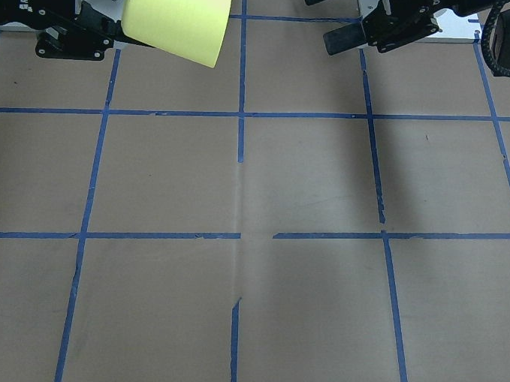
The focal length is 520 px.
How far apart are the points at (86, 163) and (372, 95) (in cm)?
53.6
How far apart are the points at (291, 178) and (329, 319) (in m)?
0.246
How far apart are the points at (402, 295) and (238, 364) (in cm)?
27.2
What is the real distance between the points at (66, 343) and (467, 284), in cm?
61.6
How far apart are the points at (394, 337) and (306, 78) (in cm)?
50.5
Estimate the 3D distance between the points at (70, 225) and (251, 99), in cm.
38.7
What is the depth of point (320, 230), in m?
0.860
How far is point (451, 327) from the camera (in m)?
0.798
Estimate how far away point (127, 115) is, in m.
0.957
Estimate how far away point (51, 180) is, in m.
0.888
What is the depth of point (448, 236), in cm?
86.8
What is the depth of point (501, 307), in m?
0.812
